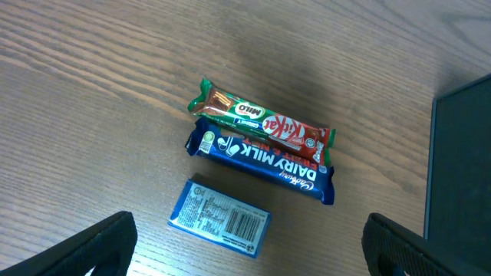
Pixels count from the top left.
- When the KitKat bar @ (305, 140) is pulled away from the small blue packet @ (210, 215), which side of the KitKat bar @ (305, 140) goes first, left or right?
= right
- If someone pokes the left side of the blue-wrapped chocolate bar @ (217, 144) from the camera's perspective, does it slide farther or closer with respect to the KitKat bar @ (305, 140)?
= closer
